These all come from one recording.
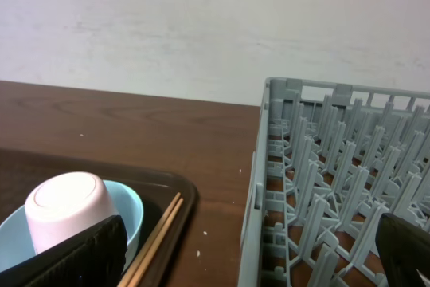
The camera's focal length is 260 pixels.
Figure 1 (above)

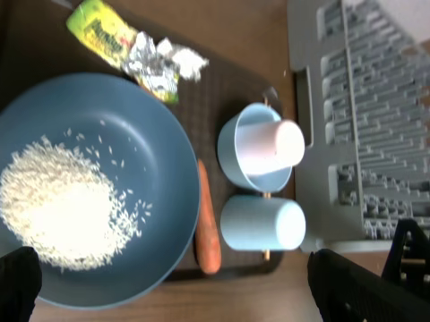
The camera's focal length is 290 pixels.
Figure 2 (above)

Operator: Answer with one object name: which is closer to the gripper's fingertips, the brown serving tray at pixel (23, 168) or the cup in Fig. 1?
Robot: The cup.
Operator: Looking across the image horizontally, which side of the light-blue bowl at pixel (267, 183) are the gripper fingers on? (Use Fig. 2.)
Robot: Left.
